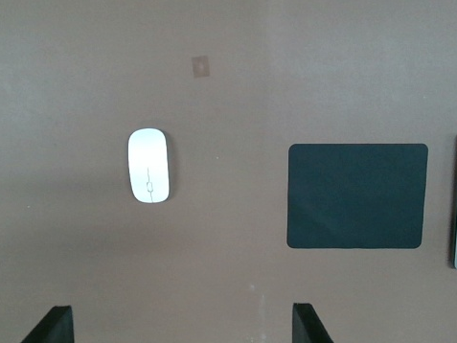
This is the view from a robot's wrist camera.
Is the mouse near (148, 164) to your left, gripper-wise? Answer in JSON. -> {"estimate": true}
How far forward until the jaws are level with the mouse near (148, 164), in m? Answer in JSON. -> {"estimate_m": 0.398}
